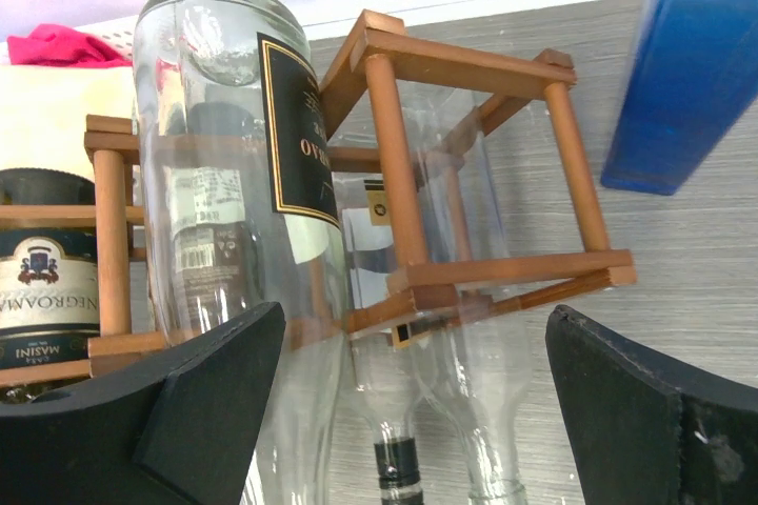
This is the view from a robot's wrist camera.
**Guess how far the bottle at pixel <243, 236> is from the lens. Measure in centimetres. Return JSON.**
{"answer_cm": 17.7}

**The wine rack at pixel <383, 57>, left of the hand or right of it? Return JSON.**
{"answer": "left"}

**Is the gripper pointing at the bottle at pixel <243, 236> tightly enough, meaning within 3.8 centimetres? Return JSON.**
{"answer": false}

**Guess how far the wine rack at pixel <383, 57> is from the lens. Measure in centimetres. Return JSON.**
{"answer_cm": 18.7}

